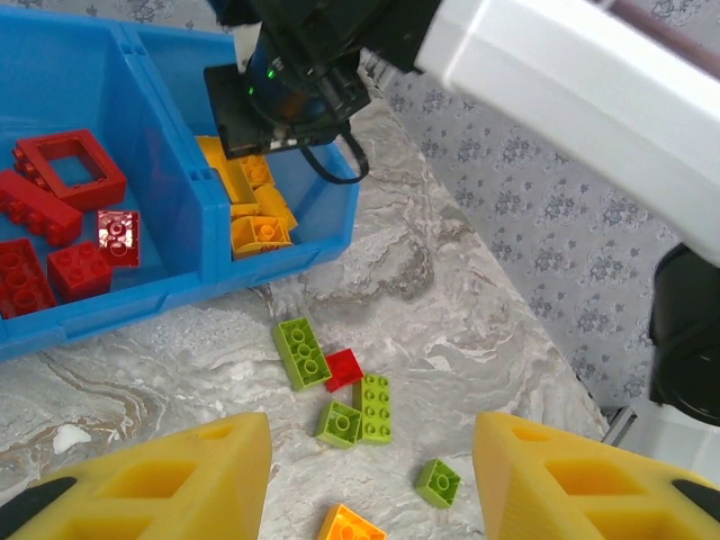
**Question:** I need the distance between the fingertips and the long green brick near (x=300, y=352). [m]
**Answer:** 0.336

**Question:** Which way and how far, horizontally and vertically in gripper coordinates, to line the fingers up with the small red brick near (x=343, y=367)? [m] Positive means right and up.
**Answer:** [-0.025, -0.194]

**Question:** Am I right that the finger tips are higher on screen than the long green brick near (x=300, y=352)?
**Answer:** no

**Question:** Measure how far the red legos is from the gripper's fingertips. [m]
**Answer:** 0.367

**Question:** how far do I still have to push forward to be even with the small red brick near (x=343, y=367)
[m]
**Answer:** 0.273

